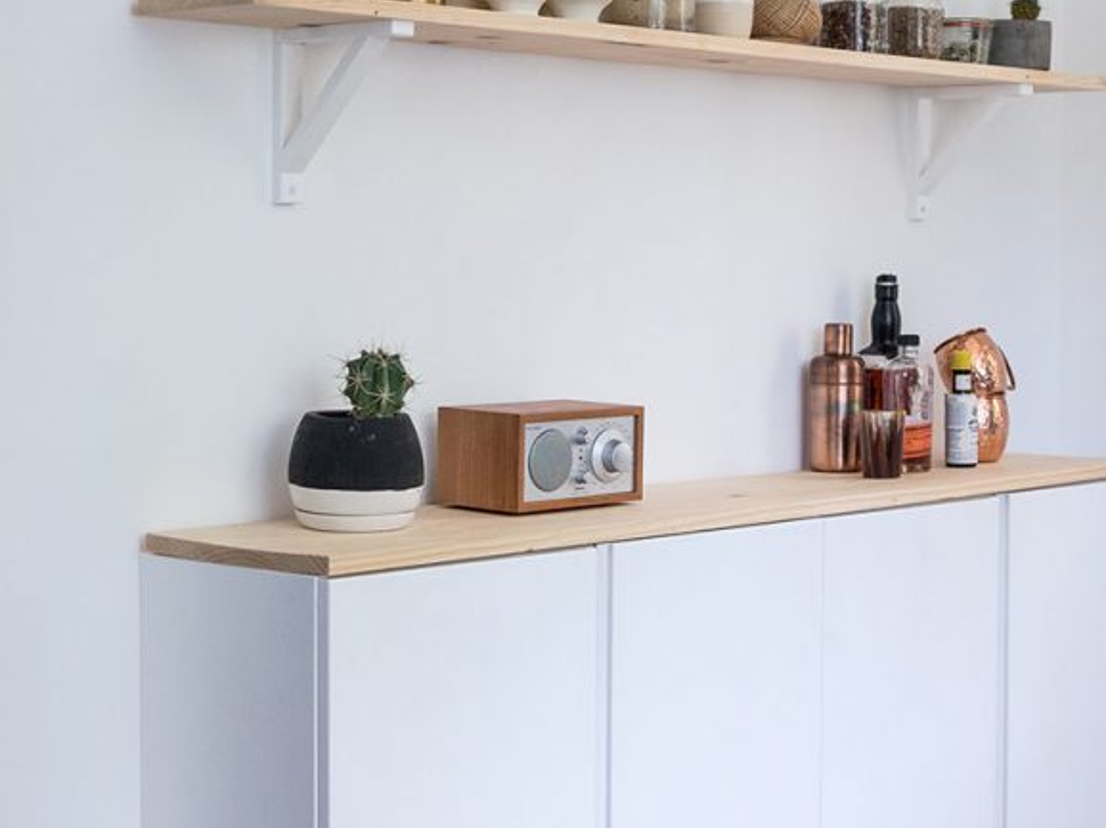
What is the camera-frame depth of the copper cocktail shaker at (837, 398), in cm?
291.6
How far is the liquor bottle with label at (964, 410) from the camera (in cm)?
297.5
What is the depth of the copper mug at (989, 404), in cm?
308.0
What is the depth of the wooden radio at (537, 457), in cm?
234.4
